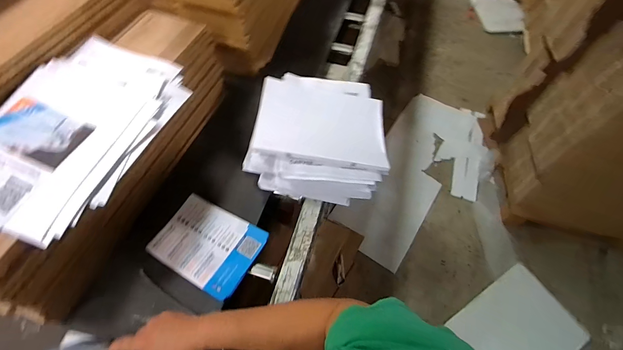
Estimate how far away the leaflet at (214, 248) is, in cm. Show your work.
Endpoints: (170, 219), (248, 271)
Physical span ≈ 20.0 cm
Span in the image = √((248 − 170)² + (271 − 219)²) = 94 px
Focal length ≈ 310 px
Distance from the camera = focal length × physical span / span in the image = 310 × 20.0 / 94 = 66.0 cm
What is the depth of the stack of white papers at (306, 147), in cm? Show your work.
Endpoints: (242, 164), (389, 164)
Physical span ≈ 35.4 cm
Span in the image = 389 − 242 = 147 px
Distance from the camera = focal length × physical span / span in the image = 310 × 35.4 / 147 = 74.7 cm
